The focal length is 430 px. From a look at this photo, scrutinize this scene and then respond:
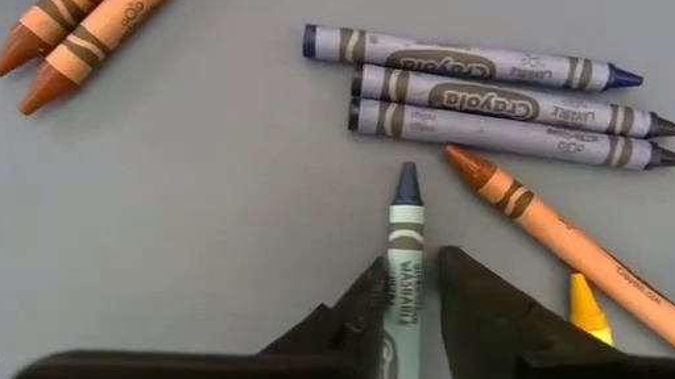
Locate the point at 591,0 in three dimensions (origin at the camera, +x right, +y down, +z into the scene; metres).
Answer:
(0.071, -0.053, 0.116)

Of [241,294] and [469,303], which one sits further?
[241,294]

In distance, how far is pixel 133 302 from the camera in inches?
4.15

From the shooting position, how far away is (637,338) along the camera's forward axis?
107 millimetres

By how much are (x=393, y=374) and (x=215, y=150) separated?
6.9 centimetres

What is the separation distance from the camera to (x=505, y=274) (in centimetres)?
10.8

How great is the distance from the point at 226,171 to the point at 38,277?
5.1 cm

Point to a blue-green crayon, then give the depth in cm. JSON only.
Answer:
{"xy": [402, 257], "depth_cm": 9.9}

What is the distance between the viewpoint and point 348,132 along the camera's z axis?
0.363 ft

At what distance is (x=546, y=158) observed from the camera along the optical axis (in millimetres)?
111

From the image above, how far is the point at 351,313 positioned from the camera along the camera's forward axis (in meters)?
0.069

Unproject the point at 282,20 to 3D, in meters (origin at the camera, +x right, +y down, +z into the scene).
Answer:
(-0.014, -0.045, 0.113)

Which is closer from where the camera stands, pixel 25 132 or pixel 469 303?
pixel 469 303

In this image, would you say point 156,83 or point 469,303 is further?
point 156,83

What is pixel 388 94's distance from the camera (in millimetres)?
106

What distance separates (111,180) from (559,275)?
117 millimetres

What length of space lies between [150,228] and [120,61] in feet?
0.143

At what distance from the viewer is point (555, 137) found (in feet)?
0.344
